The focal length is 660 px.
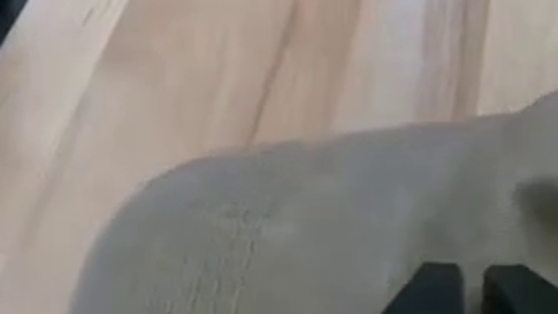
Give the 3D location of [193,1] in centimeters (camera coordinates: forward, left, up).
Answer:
(26.7, 3.1, 6.0)

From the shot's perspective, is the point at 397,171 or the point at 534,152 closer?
the point at 534,152

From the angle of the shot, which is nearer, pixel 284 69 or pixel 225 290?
pixel 225 290

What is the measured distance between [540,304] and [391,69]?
15.3 cm

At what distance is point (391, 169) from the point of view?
193 millimetres

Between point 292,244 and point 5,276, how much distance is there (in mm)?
92

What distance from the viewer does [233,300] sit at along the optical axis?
188mm

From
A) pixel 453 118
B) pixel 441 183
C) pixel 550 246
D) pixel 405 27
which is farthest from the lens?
pixel 405 27

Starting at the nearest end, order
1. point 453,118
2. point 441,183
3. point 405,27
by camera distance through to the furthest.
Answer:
point 441,183 → point 453,118 → point 405,27

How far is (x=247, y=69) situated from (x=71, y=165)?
0.067 meters

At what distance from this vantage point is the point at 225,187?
0.212m

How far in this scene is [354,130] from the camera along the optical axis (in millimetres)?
216

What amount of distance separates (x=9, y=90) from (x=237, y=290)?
0.130m

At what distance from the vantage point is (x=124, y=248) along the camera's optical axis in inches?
8.28

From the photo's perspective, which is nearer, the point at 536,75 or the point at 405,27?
the point at 536,75

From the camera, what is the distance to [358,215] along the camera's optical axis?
189 mm

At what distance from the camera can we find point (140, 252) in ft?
0.683

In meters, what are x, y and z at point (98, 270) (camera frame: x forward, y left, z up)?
(0.209, 0.052, -0.034)

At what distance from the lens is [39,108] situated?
0.257 metres

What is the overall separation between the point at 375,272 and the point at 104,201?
0.097 m

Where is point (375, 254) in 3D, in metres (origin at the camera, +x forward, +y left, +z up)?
(0.179, -0.026, -0.026)

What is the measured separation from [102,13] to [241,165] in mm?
100

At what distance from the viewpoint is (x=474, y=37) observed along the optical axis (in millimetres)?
223
